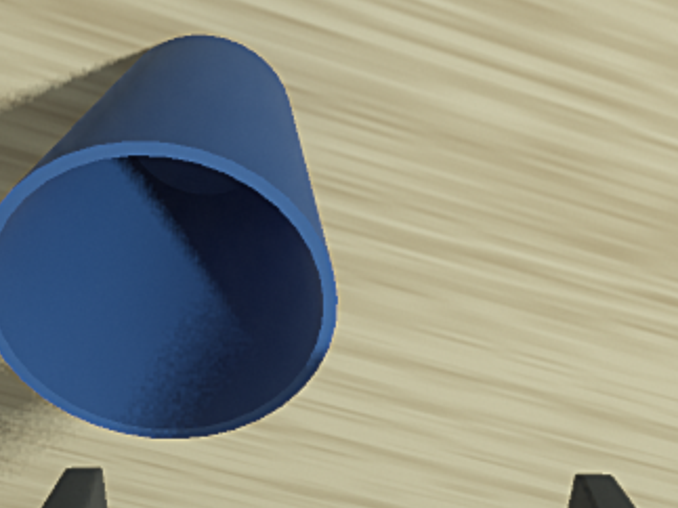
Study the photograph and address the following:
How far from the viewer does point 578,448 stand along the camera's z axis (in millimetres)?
351

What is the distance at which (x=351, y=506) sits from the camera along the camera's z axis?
0.366m

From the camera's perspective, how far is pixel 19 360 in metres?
0.198

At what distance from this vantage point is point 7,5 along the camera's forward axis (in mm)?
253

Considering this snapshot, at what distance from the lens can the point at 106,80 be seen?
0.873 feet

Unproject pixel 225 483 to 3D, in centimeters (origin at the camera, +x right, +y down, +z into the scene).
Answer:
(-4.6, 9.2, 35.8)

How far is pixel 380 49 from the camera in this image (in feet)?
0.865

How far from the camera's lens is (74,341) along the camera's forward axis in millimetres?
216

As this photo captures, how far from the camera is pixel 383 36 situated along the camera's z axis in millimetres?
262

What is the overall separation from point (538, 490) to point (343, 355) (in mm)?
104

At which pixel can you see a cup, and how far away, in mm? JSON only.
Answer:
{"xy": [166, 252], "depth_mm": 258}

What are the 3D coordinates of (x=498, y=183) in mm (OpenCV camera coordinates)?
(51, -23, 289)
